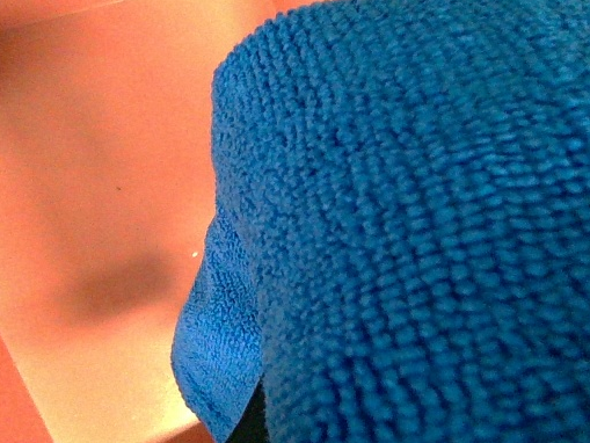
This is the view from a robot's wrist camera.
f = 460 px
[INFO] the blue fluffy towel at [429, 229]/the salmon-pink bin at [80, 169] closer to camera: blue fluffy towel
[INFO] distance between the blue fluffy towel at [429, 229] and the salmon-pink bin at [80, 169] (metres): 0.235
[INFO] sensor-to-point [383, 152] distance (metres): 0.062
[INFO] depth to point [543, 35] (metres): 0.065
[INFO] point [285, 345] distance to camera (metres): 0.064
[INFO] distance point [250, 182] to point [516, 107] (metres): 0.038
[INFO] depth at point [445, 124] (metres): 0.062
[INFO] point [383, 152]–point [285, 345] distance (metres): 0.029
